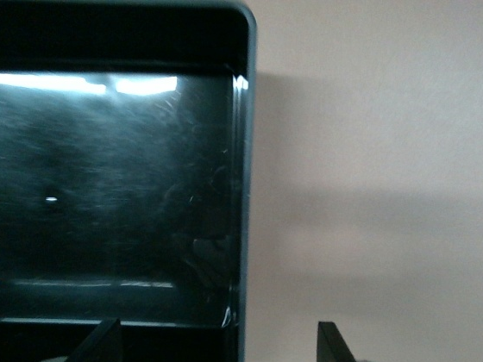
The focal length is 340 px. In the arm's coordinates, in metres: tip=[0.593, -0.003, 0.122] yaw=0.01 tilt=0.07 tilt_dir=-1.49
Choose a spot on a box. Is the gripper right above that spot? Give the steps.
Box: at (109, 108)
Where the gripper would land: (229, 251)
Offset right in the picture ≈ -0.093 m
Offset up in the picture ≈ 0.120 m
Picture right, in the arm's axes = (cos(yaw), sin(yaw)) = (cos(0.01), sin(0.01)) = (1.000, 0.010)
Picture up, in the arm's axes = (-sin(yaw), cos(yaw)) = (-0.010, 1.000)
Move = offset right × picture right + offset up × picture up = -0.093 × (1.000, 0.010) + 0.120 × (-0.010, 1.000) = (-0.094, 0.119) m
Goal = tip + move = (0.593, -0.003) + (-0.094, 0.119) = (0.499, 0.116) m
Length of the move = √((-0.094)² + 0.119²) = 0.152 m
Lined up (within 0.02 m)? 0.152 ≥ 0.02, so no
